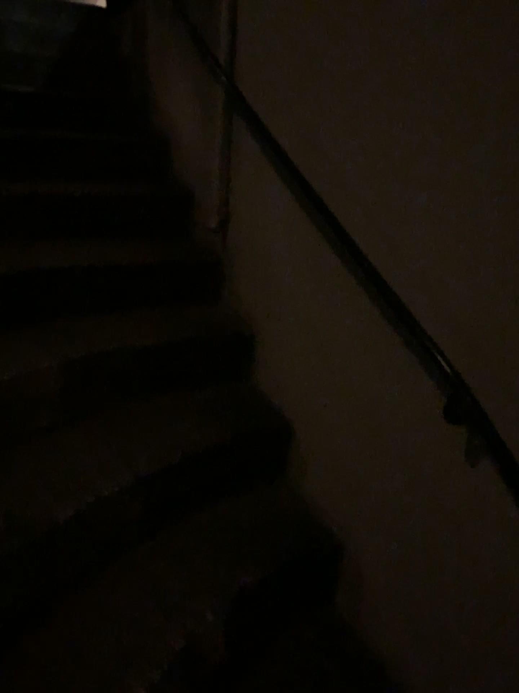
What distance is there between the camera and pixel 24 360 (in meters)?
1.53

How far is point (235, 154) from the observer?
1976 millimetres

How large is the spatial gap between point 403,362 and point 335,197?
45cm

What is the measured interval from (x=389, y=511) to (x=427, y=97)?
2.82ft

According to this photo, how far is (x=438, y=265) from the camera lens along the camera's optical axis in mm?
1094

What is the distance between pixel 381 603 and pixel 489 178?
964 millimetres

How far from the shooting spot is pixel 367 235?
130 cm

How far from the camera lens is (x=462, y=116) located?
101 cm

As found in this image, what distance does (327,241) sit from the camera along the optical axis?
141cm

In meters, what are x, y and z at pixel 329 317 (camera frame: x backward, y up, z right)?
(-1.48, 0.06, 0.18)

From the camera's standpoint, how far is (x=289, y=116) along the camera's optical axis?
5.21 ft

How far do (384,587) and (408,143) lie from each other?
0.97 metres

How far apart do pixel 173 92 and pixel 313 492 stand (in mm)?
1748

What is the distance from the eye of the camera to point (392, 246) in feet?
4.00

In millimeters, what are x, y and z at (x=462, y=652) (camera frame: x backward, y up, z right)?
(-1115, -598, 390)

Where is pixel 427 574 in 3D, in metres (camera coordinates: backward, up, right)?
(-1.19, -0.48, 0.34)

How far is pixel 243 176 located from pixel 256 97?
0.26 m

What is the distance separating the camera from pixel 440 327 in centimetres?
110
